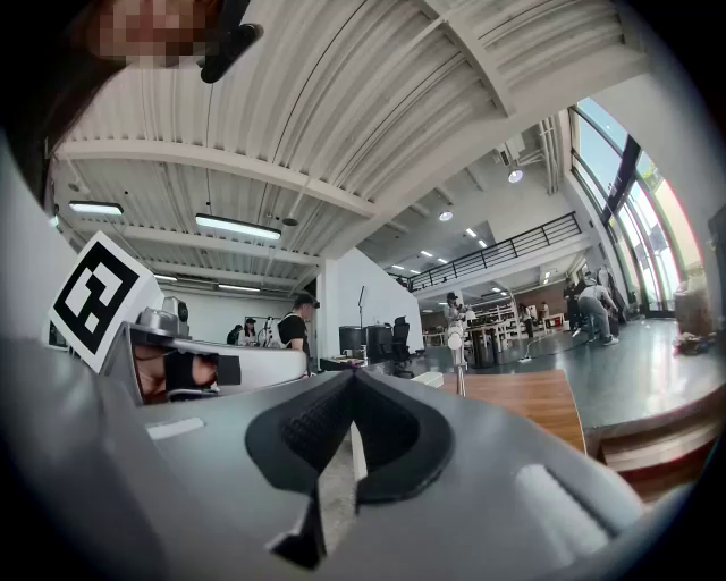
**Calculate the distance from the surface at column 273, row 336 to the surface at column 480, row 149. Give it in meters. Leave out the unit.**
2.762

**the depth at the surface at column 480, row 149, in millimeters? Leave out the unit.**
1164

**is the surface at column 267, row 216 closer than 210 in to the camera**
Yes

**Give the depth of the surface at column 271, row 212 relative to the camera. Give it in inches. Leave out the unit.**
90.1

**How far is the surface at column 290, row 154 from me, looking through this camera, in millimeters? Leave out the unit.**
1468

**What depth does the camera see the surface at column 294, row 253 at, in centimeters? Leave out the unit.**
354.0

